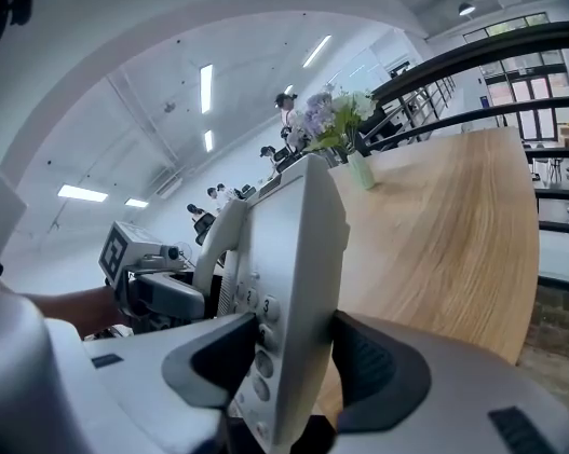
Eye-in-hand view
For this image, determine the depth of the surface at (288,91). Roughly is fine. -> around 452 centimetres
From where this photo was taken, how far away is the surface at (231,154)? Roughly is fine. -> around 505 centimetres
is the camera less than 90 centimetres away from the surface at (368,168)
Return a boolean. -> true
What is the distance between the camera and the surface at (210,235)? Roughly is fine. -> around 14 centimetres
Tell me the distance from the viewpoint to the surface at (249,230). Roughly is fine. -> around 12 centimetres
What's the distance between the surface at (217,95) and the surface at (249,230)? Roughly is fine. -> around 464 centimetres
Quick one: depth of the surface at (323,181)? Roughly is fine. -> around 9 centimetres
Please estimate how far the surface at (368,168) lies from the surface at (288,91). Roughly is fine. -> around 593 centimetres
